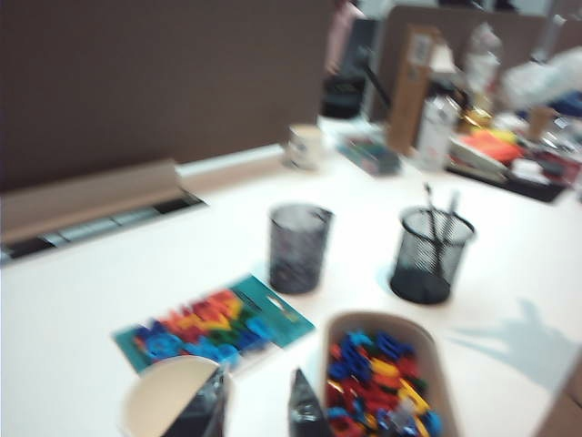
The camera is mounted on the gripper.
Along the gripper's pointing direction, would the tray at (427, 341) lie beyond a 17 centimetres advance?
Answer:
yes
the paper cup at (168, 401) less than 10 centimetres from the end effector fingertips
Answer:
no
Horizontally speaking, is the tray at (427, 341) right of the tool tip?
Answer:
yes
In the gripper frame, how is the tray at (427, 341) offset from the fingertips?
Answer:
13.2 centimetres to the right; 22.0 centimetres down; 23.2 centimetres forward
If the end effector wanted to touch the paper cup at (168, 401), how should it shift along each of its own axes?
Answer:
9.0 centimetres to the left; 19.2 centimetres down; 14.2 centimetres forward
